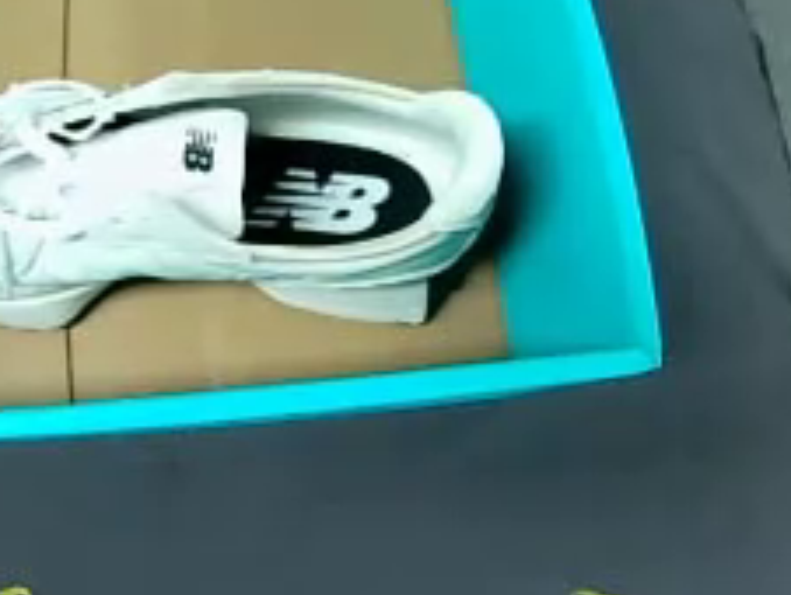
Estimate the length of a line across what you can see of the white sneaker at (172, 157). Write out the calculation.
Real size: about 7.6 cm
Edge pixels: (171, 76), (174, 279)
Size in pixels = sqrt((174 - 171)^2 + (279 - 76)^2) = 203 px
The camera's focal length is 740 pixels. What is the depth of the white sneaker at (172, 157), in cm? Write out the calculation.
Depth = focal length * real size / size in pixels = 740 * 7.6 / 203 = 27.7 cm
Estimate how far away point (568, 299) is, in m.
0.27
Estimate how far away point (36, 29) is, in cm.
35.7
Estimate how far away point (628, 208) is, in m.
0.22
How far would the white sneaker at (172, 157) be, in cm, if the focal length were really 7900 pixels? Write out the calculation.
Depth = focal length * real size / size in pixels = 7900 * 7.6 / 203 = 295.8 cm
